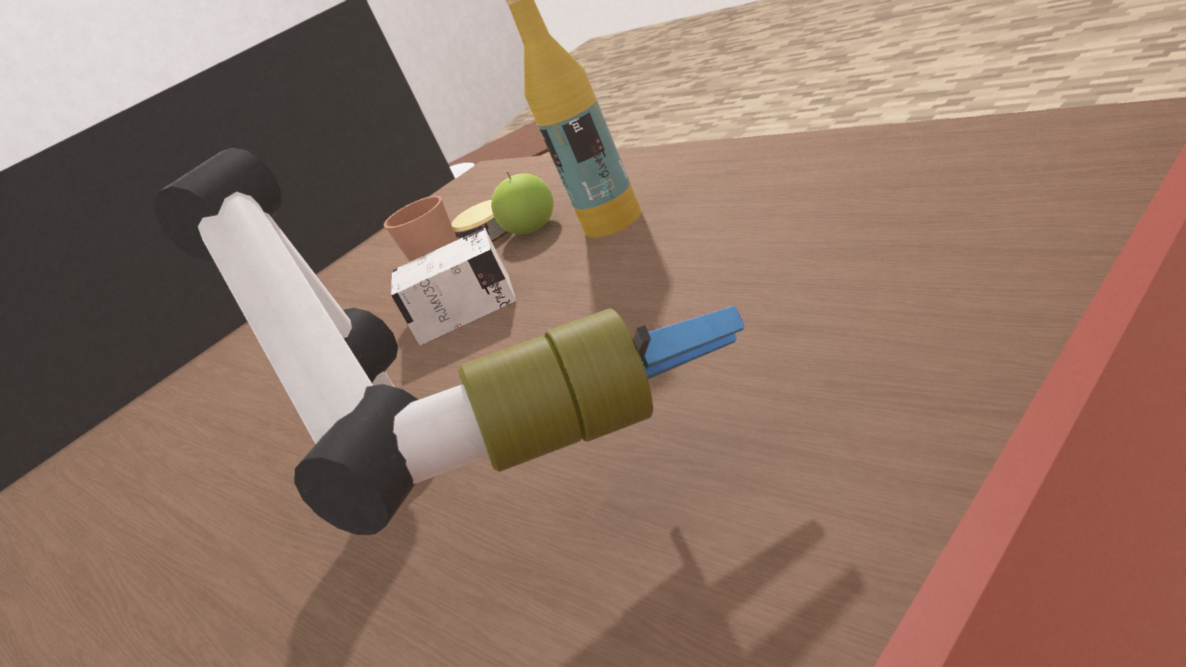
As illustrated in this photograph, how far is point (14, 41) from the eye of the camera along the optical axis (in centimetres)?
337.9

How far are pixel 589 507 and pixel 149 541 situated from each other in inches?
19.38

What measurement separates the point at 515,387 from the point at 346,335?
0.260m

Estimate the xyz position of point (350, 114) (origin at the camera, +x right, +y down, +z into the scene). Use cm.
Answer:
(-42.6, -38.5, 156.4)

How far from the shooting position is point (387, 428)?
546mm

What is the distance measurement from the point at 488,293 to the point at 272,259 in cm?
38.4

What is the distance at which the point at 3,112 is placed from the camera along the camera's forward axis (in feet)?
10.924

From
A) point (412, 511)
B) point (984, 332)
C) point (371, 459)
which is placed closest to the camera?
point (371, 459)

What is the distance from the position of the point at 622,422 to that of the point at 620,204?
1.769ft

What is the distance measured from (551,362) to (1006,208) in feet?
1.524

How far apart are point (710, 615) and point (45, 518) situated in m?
0.856

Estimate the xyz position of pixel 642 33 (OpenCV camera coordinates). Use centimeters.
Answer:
(36.6, -221.5, 657.9)

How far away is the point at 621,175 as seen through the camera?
106.3cm

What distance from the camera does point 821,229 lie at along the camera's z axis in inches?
34.63

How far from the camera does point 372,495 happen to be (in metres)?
0.525

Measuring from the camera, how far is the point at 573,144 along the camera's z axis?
40.38 inches

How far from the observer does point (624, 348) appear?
55.6 centimetres

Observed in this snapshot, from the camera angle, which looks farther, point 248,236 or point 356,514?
point 248,236

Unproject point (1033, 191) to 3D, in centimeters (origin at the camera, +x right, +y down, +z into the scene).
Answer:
(38.8, -12.5, 78.5)

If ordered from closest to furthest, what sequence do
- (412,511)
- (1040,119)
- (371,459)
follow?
1. (371,459)
2. (412,511)
3. (1040,119)

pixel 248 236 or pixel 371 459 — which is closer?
pixel 371 459

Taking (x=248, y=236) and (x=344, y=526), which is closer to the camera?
(x=344, y=526)

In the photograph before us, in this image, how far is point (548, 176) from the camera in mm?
1376
